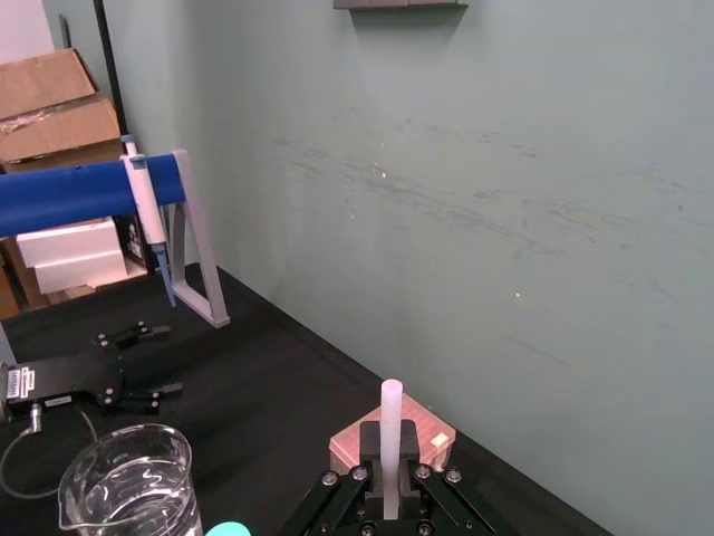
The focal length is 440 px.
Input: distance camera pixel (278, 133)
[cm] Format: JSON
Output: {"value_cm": 109.7}
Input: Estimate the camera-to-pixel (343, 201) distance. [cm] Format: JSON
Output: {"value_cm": 100.7}
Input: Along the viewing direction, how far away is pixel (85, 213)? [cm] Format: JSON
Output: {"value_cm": 56.9}
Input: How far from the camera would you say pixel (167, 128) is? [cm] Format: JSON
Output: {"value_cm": 154.8}
